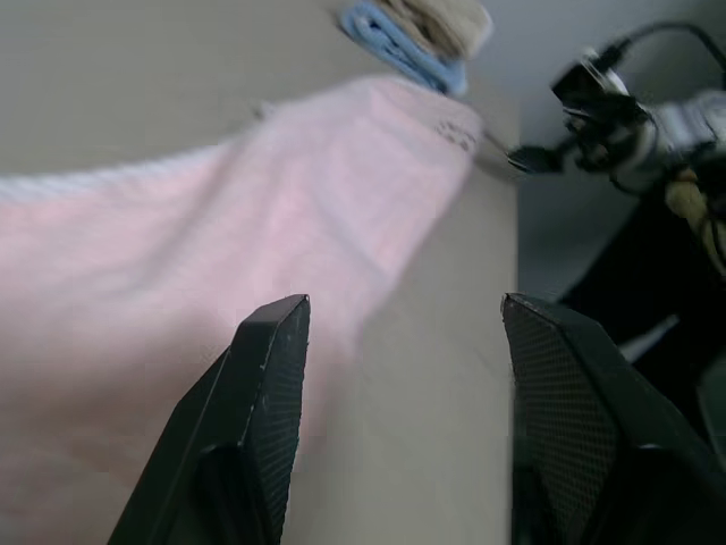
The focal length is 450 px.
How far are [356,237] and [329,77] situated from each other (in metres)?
0.231

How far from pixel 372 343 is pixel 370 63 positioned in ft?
1.381

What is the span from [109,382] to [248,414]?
8.1 centimetres

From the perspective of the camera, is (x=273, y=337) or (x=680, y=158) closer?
(x=273, y=337)

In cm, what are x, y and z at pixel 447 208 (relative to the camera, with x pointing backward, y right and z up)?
(-33.1, 6.2, 5.0)

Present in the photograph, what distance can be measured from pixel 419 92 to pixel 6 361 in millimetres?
451

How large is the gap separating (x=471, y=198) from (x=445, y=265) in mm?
125

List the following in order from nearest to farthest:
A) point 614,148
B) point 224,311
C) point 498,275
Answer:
point 224,311, point 498,275, point 614,148

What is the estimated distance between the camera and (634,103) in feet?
1.270

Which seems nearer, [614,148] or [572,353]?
[572,353]

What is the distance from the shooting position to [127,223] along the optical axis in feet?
0.540

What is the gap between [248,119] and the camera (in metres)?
0.268

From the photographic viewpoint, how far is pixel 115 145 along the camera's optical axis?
0.193m

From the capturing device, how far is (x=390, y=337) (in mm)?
198

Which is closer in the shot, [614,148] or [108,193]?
[108,193]

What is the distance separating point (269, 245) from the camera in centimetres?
19.5

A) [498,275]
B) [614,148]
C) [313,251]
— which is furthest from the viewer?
[614,148]

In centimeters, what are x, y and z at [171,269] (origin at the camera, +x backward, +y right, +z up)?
(-16.0, -6.9, 0.2)

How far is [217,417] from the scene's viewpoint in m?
0.064

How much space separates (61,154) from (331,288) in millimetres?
120

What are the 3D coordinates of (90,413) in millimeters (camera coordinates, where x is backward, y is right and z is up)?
(-115, -72, -36)

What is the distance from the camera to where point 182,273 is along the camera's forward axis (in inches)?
6.31

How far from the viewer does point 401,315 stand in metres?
0.213
